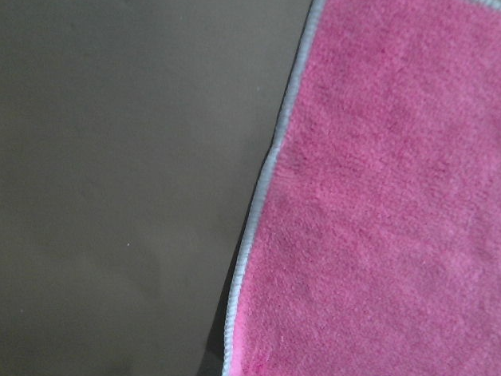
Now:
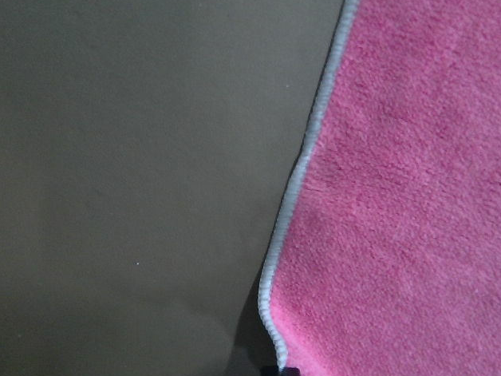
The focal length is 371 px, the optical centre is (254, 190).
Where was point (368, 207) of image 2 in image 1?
[330, 191]
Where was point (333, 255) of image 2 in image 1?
[300, 233]
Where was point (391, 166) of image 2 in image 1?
[349, 156]
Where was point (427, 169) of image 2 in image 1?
[380, 158]
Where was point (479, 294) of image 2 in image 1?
[426, 265]
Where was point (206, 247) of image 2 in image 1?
[190, 229]
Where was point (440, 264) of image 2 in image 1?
[393, 240]
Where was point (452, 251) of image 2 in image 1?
[403, 228]
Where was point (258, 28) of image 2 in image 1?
[232, 37]
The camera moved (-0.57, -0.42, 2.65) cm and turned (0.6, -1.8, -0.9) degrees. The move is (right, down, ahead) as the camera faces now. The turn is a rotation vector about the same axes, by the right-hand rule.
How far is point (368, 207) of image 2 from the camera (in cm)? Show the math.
Match in image 1: (330, 191)
Lens distortion: small
Without the rotation = (330, 191) rotated by (-0.6, 1.8, 0.9) degrees = (342, 196)
Parallax in x = 342 - 368 = -26 px
Pixels from centre = 342 - 254 = 88 px
Depth = (focal length · move right - pixels from centre · move ahead) / parallax = (371 · (-0.57) - 88 · 2.65) / (-26) = (-211.47 - 233.2) / (-26) = -444.67 / (-26) = 17.1 cm
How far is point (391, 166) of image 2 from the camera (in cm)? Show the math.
Match in image 1: (349, 156)
Lens distortion: small
Without the rotation = (349, 156) rotated by (-0.6, 1.8, 0.9) degrees = (362, 161)
Parallax in x = 362 - 391 = -29 px
Pixels from centre = 362 - 254 = 108 px
Depth = (focal length · move right - pixels from centre · move ahead) / parallax = (371 · (-0.57) - 108 · 2.65) / (-29) = (-211.47 - 286.2) / (-29) = -497.67 / (-29) = 17.2 cm
